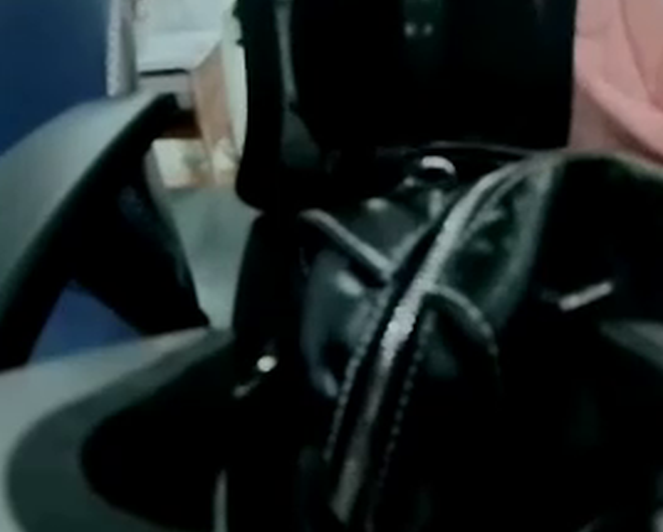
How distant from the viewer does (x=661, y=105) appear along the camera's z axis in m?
0.673

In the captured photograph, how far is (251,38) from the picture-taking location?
0.356 metres

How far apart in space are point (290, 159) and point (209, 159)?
1064 millimetres

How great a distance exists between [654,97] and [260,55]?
1022mm

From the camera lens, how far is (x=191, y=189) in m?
1.401

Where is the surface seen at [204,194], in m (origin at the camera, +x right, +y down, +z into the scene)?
(-0.477, -0.247, 1.381)

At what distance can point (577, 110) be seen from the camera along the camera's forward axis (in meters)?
0.546

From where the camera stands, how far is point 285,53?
0.371 metres

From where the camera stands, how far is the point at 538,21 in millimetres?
350

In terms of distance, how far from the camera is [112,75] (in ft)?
0.864

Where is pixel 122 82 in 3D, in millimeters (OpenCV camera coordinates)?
(-173, -132, 264)

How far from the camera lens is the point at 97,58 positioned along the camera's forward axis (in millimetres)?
266

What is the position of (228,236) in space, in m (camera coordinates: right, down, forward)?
(-0.334, -0.088, 1.241)

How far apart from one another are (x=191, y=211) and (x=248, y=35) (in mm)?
1047

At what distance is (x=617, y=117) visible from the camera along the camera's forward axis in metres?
0.461
